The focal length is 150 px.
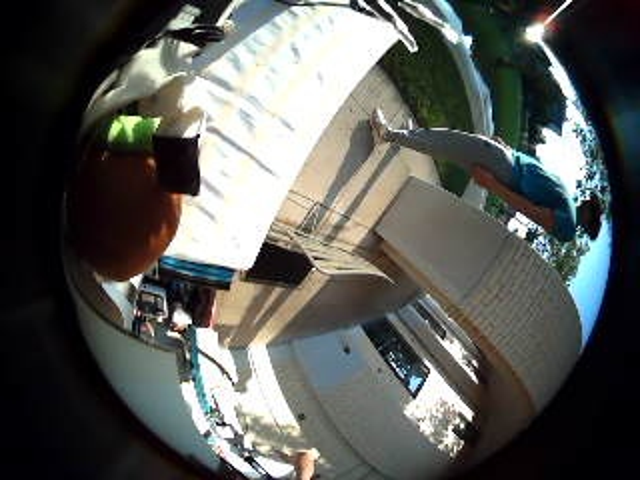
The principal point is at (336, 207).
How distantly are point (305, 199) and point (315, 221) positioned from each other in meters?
0.226

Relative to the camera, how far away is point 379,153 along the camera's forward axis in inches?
47.47

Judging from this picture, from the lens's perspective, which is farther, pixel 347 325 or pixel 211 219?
pixel 347 325

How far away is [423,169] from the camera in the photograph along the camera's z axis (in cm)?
161.7

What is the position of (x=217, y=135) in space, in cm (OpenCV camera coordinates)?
(-17.0, -12.4, 16.2)

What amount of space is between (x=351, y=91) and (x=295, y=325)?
2.797 m

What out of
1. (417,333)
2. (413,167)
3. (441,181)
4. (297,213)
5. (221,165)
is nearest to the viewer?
(221,165)

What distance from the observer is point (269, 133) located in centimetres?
19.9

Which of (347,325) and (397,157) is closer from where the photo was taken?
(397,157)

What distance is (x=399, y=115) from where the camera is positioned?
109.2cm

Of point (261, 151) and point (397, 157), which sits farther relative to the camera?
point (397, 157)

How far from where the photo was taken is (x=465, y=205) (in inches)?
42.17

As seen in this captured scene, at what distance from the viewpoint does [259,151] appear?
0.206 meters

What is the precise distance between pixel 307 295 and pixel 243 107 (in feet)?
6.496

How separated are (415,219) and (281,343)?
10.580 feet

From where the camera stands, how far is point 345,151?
1.057 meters

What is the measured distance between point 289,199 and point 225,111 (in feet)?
2.970

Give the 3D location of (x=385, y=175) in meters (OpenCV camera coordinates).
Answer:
(0.496, -0.436, 1.370)

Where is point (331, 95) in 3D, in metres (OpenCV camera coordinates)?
(-0.005, -0.215, 0.209)

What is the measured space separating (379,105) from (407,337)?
19.610ft

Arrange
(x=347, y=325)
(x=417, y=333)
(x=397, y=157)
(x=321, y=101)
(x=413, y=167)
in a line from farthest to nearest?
(x=417, y=333) > (x=347, y=325) > (x=413, y=167) > (x=397, y=157) > (x=321, y=101)

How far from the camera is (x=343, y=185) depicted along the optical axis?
1206 mm

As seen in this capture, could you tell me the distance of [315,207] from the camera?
1.179 meters
